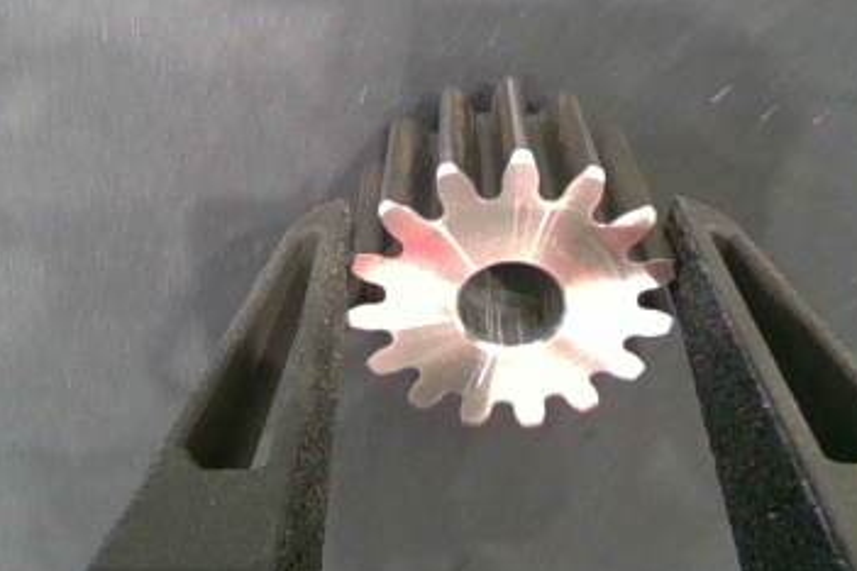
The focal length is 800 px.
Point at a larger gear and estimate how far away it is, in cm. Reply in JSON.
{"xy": [511, 281], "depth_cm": 12.7}
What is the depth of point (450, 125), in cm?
11.7
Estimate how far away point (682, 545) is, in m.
0.179
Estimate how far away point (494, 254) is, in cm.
11.2
